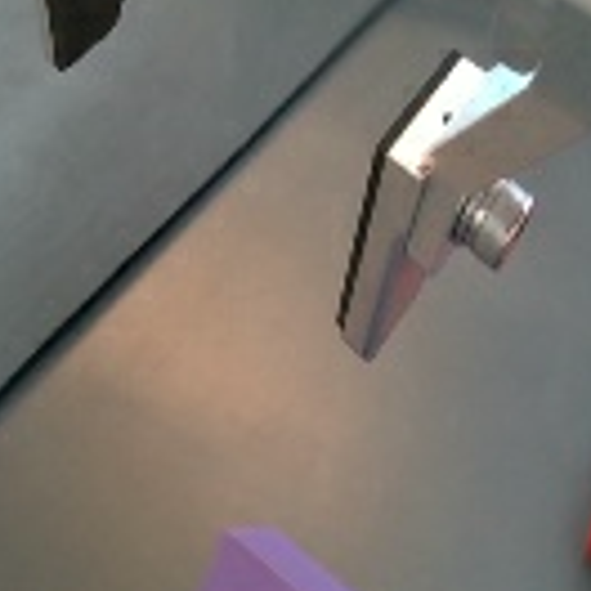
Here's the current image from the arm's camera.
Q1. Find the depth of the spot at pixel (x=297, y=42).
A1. 449 millimeters.

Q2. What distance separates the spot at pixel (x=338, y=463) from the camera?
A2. 288 millimeters.

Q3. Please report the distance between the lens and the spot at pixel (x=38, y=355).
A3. 314 millimeters.

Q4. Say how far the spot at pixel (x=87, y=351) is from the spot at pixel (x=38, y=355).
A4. 23 millimeters.

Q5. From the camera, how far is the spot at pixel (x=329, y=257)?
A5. 359 millimeters.

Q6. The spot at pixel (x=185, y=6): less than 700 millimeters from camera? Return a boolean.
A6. True

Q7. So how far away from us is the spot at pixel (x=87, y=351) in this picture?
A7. 317 millimeters.

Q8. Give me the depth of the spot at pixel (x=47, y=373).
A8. 308 millimeters.

